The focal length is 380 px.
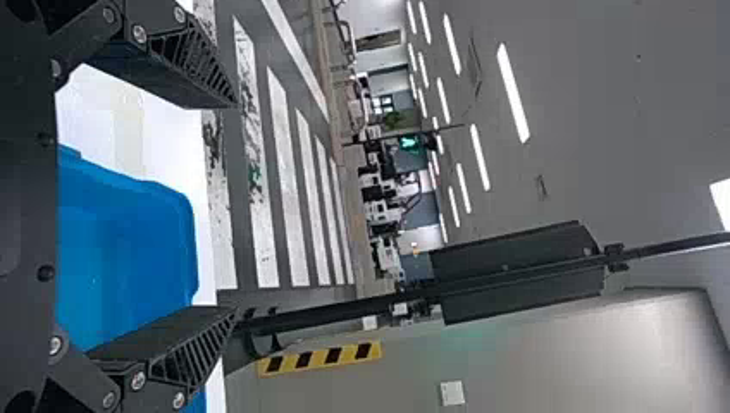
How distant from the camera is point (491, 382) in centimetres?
216.2

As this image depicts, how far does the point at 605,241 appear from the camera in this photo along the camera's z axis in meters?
3.175

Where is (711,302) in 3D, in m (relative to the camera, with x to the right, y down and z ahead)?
(1.932, 0.552, 2.104)

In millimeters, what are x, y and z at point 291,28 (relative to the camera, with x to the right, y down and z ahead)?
(-1129, -2526, 5321)

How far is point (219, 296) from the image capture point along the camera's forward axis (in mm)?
2073

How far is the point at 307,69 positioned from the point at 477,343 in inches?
198.29

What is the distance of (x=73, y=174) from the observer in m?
0.326

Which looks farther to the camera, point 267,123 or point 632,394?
point 267,123

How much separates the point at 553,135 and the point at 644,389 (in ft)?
8.075

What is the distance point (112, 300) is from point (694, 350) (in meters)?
2.740

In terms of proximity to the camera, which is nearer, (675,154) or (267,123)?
(675,154)

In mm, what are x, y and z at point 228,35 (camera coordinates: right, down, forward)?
(-1117, -1330, 2910)

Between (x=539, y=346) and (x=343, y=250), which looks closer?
(x=539, y=346)

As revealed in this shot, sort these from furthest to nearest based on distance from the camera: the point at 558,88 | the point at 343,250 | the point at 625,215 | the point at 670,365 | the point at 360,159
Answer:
the point at 360,159
the point at 343,250
the point at 558,88
the point at 625,215
the point at 670,365

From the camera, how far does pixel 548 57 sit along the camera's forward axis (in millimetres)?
3567

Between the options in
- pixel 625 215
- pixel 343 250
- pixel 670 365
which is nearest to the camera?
pixel 670 365

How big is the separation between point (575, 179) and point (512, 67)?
176.2cm

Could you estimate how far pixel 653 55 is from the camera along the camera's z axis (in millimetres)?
2258

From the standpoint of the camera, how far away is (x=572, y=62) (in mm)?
3177

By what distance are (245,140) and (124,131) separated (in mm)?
2512

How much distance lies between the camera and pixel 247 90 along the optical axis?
3.109m

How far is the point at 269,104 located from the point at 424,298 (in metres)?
2.750

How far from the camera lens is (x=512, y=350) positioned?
218.1cm
